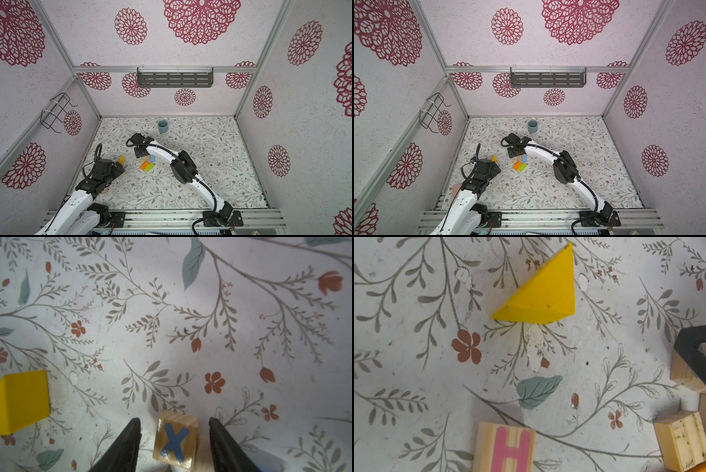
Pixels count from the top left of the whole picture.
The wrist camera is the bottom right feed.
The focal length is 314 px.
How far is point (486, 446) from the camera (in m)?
0.161
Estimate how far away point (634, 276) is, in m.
0.235
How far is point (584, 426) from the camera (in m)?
0.199
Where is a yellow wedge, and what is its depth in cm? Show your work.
Pixel: (539, 294)
Edges: (529, 278), (567, 317)
Size in pixels = sqrt((567 - 529)^2 + (317 - 278)^2) = 54 px
Physical size ≈ 2.9 cm
Depth = focal length * physical size / size in pixels = 314 * 2.9 / 54 = 16.9 cm
